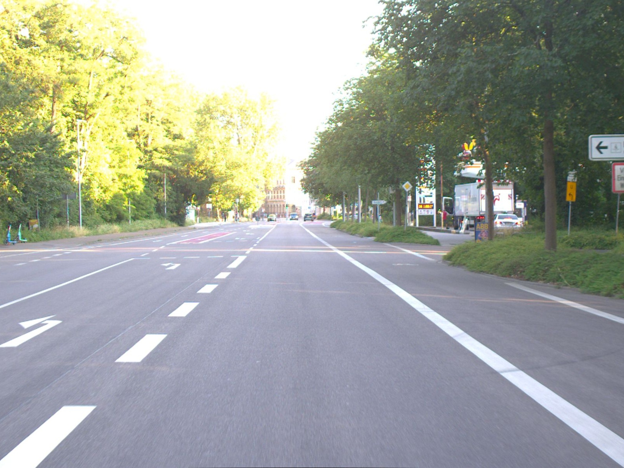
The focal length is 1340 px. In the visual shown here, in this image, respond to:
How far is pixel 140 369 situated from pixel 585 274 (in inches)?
664

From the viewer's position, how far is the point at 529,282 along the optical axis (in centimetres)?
3039

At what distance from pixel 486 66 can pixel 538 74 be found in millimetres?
1167

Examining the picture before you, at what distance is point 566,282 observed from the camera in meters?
28.9

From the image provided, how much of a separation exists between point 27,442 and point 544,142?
26284 mm

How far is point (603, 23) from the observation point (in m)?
27.7

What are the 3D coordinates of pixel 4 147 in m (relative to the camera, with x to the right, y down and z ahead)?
(-15.92, -4.44, 68.91)

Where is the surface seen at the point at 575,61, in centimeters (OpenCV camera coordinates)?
(588, -383, 2989)

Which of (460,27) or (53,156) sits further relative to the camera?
(53,156)

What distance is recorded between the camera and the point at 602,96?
96.8 ft

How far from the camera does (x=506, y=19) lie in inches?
1246

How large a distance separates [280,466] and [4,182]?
6253 cm

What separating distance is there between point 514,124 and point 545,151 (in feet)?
9.68

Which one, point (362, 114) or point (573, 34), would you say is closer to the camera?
point (573, 34)

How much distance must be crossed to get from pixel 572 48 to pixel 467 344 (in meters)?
16.7

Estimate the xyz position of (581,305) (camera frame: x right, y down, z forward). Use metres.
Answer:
(4.75, 1.24, 23.61)

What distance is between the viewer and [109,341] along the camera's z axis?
15961mm

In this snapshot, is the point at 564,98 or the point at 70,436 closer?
the point at 70,436

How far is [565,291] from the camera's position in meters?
27.5

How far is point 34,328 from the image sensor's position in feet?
60.0

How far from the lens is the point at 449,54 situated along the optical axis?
99.0 feet

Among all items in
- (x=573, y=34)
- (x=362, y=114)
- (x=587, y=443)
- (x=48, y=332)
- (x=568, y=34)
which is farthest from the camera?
(x=362, y=114)

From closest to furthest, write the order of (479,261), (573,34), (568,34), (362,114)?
(568,34), (573,34), (479,261), (362,114)
